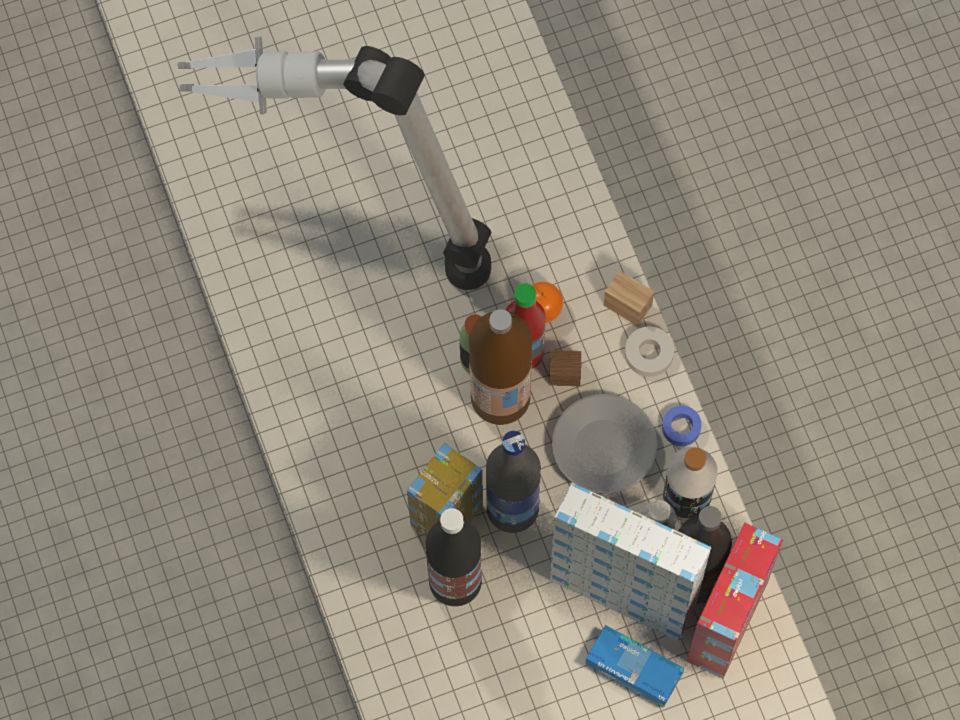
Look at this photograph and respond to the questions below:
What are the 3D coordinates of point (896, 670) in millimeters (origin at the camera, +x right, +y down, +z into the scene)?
(689, 513, 4411)

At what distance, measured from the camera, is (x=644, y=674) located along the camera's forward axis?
3.728 metres

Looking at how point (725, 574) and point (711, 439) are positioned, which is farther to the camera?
point (711, 439)

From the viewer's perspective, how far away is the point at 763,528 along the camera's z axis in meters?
4.498

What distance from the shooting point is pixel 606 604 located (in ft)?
12.414

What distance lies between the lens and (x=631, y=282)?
391.0cm

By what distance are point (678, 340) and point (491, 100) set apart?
2.389 feet

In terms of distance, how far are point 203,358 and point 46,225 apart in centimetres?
38.0

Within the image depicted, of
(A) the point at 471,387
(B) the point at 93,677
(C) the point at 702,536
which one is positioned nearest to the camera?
(C) the point at 702,536

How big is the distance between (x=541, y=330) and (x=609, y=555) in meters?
0.397

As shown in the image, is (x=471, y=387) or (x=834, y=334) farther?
(x=834, y=334)

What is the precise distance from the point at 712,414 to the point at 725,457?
8.0 cm

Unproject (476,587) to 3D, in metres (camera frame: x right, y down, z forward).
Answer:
(-0.005, 0.321, 3.761)

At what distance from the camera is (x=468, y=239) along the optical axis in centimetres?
383.6

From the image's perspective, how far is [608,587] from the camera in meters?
3.700

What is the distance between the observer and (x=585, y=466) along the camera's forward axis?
3866 millimetres

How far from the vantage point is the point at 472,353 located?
3684 millimetres
